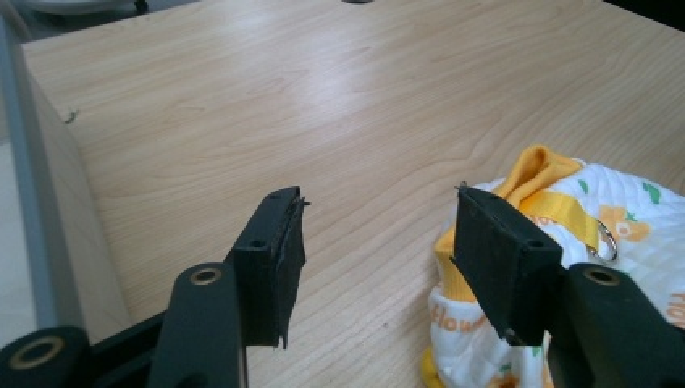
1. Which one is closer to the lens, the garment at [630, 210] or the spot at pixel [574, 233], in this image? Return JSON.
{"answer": "spot at pixel [574, 233]"}
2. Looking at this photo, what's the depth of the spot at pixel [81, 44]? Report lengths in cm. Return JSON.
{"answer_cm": 33.9}
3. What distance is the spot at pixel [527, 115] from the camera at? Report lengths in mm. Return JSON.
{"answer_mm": 289}
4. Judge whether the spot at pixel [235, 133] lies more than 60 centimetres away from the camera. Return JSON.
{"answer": false}
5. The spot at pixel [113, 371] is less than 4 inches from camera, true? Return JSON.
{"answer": true}
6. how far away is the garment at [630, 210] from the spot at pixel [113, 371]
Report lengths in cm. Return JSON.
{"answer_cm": 24.0}
